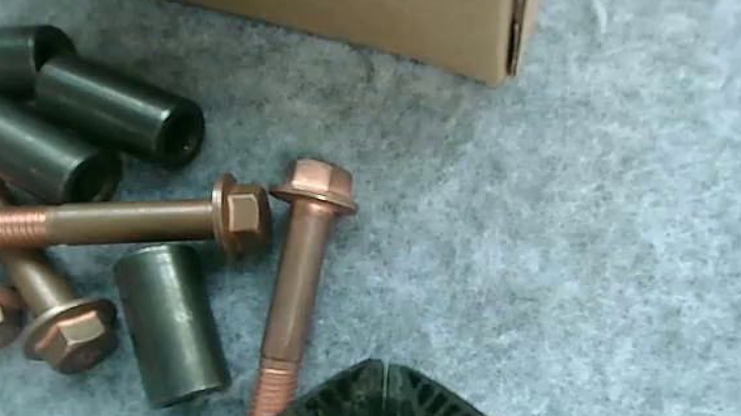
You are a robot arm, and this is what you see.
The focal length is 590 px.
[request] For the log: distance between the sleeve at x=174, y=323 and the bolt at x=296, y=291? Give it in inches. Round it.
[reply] 1 inch
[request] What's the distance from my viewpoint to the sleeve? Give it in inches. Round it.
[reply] 5 inches
